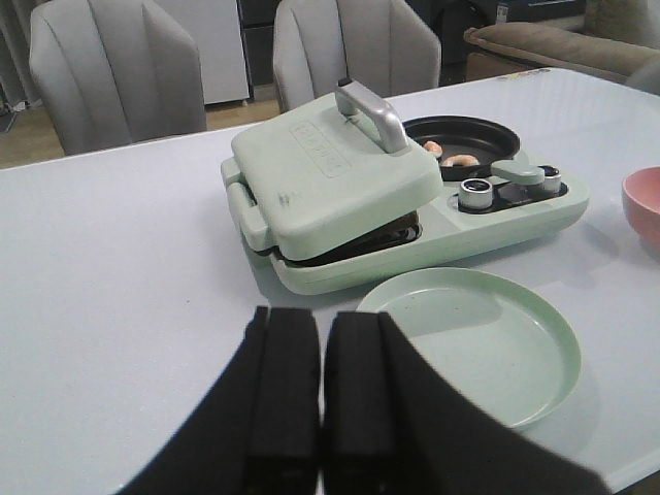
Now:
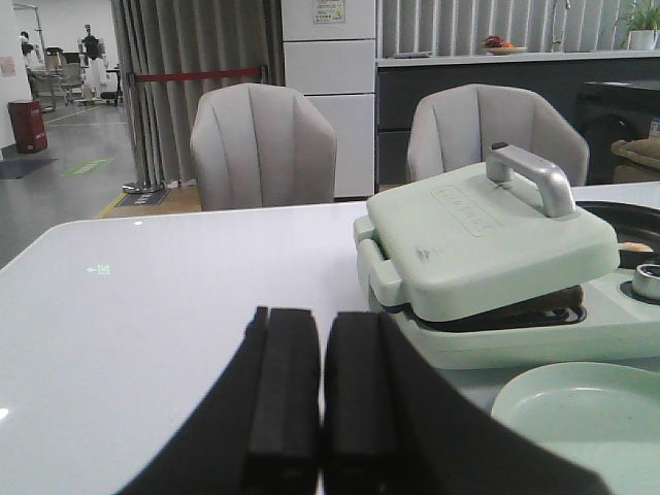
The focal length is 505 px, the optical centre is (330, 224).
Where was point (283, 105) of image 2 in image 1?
[131, 15]
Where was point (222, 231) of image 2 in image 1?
[87, 179]
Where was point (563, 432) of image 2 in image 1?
[407, 330]
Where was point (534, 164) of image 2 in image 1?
[373, 104]
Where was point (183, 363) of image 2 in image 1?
[71, 330]
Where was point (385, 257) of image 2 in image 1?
[253, 200]
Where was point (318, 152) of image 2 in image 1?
[179, 65]
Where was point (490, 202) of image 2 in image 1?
[340, 139]
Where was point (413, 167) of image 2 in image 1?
[279, 78]
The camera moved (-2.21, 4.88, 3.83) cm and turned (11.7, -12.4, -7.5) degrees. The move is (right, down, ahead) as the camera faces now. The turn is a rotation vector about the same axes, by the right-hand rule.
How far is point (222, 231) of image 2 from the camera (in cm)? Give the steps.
Same point in image 1: (87, 179)
Lens distortion: small
Corrected for the turn = (87, 179) rotated by (-11.7, 12.4, 7.5) degrees = (212, 260)
Parallax in y = 260 - 231 = 29 px
Pixels from centre = 260 - 224 = 36 px
Depth = (focal length * move down - pixels from centre * move ahead) / parallax = (505 * 4.88 - 36 * 3.83) / 29 = (2464.4 - 137.88) / 29 = 2326.52 / 29 = 80.2 cm
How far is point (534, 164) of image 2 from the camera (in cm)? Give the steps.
Same point in image 1: (373, 104)
Lens distortion: small
Corrected for the turn = (373, 104) rotated by (-11.7, 12.4, 7.5) degrees = (493, 220)
Parallax in y = 220 - 164 = 56 px
Pixels from centre = 220 - 224 = -4 px
Depth = (focal length * move down - pixels from centre * move ahead) / parallax = (505 * 4.88 - (-4) * 3.83) / 56 = (2464.4 - (-15.32)) / 56 = 2479.72 / 56 = 44.3 cm
